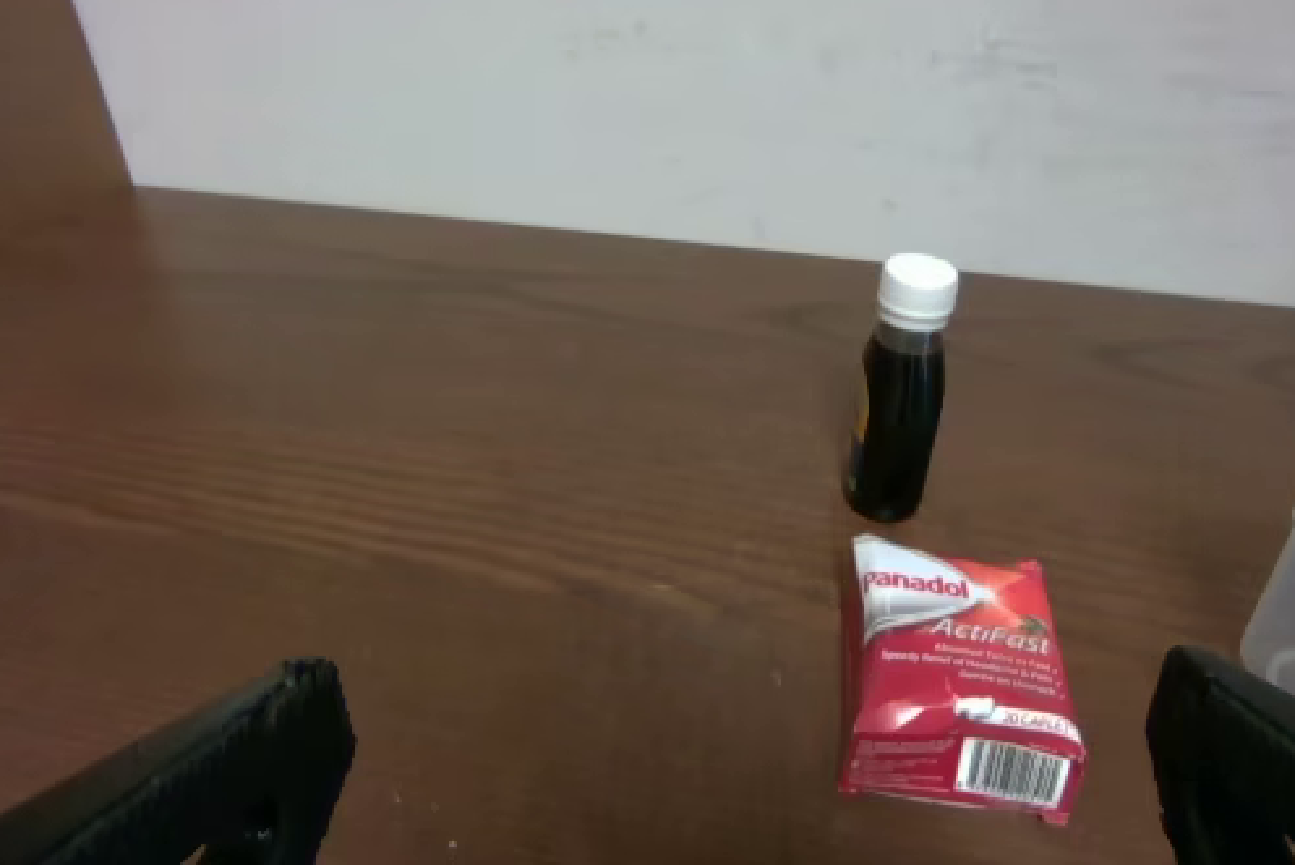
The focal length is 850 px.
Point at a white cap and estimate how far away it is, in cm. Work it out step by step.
Location: (917, 278)
Edges: (882, 285), (954, 299)
Span in the image = √((954 - 882)² + (299 - 285)²) = 73 px
Actual span ≈ 2.8 cm
Distance = focal length × actual span / span in the image = 850 × 2.8 / 73 = 32.6 cm
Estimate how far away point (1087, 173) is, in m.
0.550
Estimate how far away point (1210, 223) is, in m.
0.555
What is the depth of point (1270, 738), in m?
0.068
